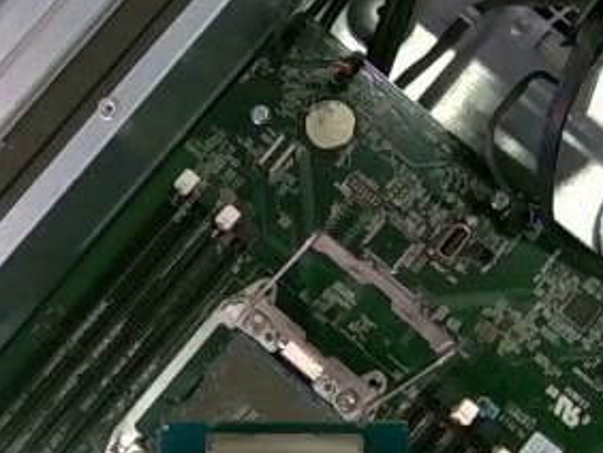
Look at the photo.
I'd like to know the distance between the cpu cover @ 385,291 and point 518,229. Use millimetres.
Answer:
About 59 millimetres.
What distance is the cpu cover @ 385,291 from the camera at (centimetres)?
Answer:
Around 33.7 centimetres.
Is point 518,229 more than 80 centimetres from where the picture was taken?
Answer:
no
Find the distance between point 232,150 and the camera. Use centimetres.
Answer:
Depth: 33.7 centimetres.
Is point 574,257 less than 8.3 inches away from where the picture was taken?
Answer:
no
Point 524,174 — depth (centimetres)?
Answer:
Roughly 35.4 centimetres from the viewpoint.
